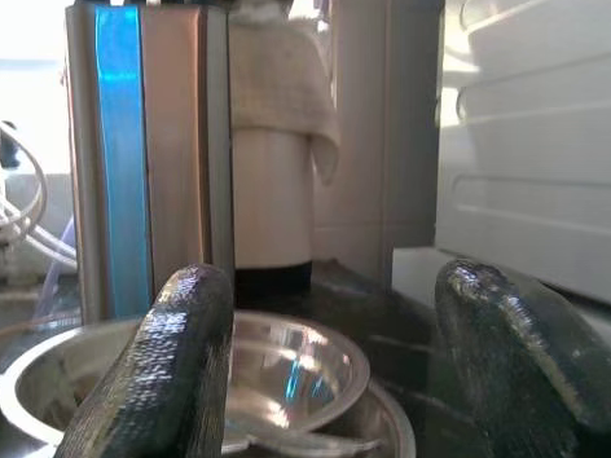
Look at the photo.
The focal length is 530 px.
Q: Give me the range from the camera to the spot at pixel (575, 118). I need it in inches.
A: Estimated at 15.0 inches.
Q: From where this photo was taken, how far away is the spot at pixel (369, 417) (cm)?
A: The spot at pixel (369, 417) sits about 20.9 centimetres away.
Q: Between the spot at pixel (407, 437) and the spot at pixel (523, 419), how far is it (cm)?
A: My estimate is 14.2 centimetres.
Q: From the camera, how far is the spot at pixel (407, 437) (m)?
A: 0.200 metres from the camera.
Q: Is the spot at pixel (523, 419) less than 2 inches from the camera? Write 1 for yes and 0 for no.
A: 0
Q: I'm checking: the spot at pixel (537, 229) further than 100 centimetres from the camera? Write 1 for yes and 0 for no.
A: 0
